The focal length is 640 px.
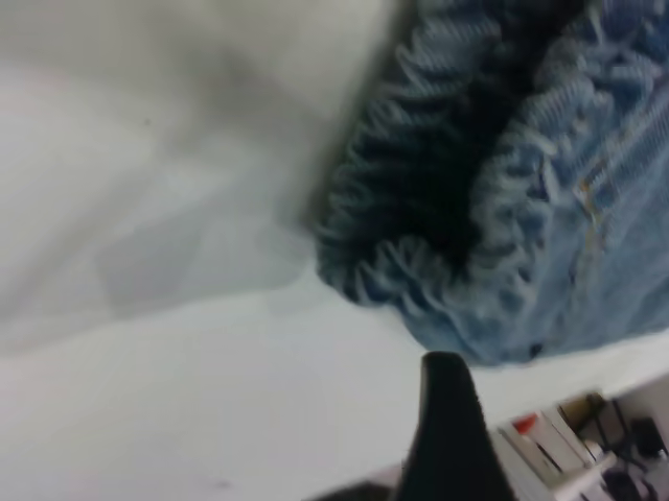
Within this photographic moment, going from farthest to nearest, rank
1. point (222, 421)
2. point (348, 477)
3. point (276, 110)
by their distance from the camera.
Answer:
point (348, 477)
point (222, 421)
point (276, 110)

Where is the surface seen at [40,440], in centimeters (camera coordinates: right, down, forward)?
(-8.9, 5.4, 19.0)

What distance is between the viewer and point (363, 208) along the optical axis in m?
0.171

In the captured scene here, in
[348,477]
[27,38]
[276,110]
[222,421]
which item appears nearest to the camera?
[27,38]

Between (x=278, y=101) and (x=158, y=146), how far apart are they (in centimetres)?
3.0

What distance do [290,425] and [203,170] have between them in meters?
0.162

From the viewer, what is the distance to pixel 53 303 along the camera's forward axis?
156mm

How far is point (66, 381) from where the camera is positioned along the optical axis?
0.178m

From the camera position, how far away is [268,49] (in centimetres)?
13.8

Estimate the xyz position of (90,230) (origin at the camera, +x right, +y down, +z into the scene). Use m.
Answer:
(-0.057, -0.006, 0.146)

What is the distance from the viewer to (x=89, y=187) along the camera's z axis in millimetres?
138

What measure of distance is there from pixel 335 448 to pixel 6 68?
0.871 ft

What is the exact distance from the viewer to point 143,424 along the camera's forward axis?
0.216 metres

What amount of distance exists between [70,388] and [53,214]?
65 millimetres

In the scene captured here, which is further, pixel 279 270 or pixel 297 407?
pixel 297 407

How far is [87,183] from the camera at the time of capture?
13.7 cm

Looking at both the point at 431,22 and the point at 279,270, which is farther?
the point at 279,270

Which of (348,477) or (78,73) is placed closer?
(78,73)

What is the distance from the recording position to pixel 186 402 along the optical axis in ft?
0.725

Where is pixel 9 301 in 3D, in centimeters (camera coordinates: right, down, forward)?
(-7.6, 1.0, 14.8)

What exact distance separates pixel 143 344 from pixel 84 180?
0.215 feet

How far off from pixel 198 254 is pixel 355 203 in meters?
0.044

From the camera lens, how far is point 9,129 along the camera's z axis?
0.393 ft
